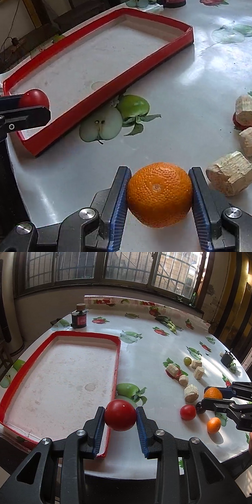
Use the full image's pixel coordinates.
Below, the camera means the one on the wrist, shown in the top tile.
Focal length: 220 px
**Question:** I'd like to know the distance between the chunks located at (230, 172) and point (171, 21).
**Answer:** Approximately 28.5 cm.

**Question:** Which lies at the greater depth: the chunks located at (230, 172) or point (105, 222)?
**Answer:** The chunks located at (230, 172).

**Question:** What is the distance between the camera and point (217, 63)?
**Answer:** Approximately 27.7 cm.

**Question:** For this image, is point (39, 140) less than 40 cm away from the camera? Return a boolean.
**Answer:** True

